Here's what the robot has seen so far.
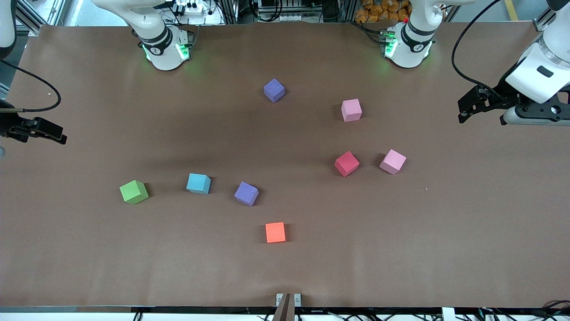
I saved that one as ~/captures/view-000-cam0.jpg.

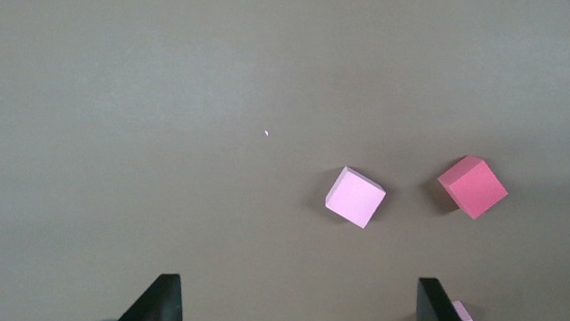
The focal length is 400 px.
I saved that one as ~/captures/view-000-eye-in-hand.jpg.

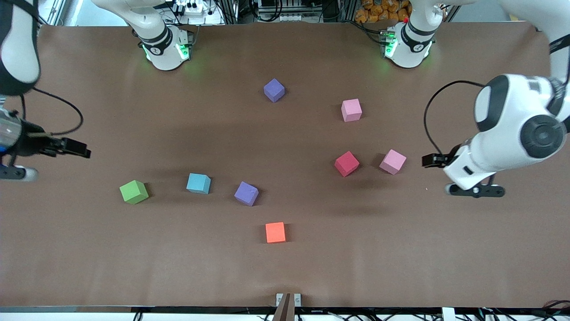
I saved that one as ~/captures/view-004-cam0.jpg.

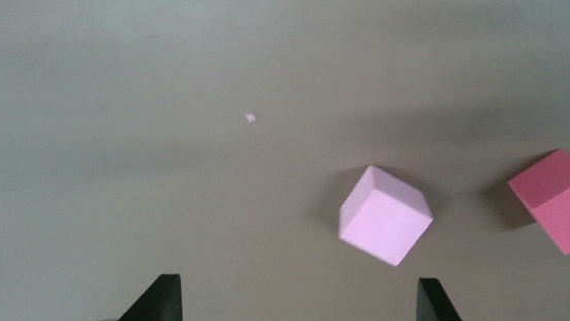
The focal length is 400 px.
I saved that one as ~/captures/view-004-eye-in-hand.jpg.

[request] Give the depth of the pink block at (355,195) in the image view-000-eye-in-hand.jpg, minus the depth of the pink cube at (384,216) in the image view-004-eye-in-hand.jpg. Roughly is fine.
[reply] 0.19 m
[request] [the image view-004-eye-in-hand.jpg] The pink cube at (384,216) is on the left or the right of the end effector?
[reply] right
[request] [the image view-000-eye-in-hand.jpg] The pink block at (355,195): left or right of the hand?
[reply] right
